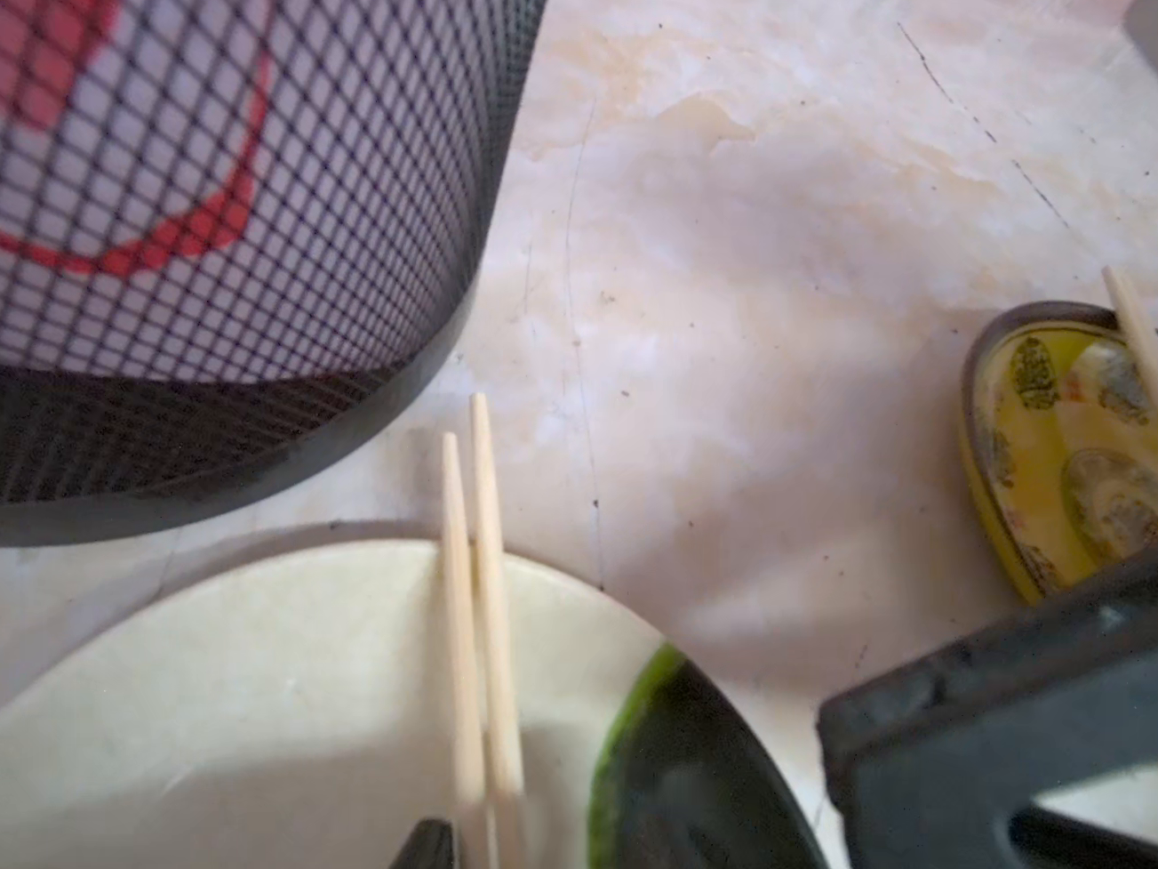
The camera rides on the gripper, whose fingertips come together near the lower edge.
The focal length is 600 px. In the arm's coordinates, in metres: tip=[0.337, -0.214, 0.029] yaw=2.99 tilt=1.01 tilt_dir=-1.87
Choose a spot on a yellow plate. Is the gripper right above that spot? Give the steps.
Yellow plate: at (1079, 493)
Spot straight below the gripper: (531, 848)
Gap right in the picture ≈ 0.173 m
Gap up in the picture ≈ 0.091 m
Picture right, in the arm's axes = (cos(yaw), sin(yaw)) = (cos(2.99), sin(2.99)) = (-0.989, 0.151)
Picture up, in the arm's axes = (-sin(yaw), cos(yaw)) = (-0.151, -0.989)
Move = gap right · picture right + gap up · picture up = 0.173 · (-0.989, 0.151) + 0.091 · (-0.151, -0.989) = (-0.185, -0.064) m
Goal = tip + move = (0.337, -0.214) + (-0.185, -0.064) = (0.152, -0.278) m
Length of the move = √((-0.185)² + (-0.064)²) = 0.196 m
Lined up (within 0.02 m)? 0.196 ≥ 0.02, so no
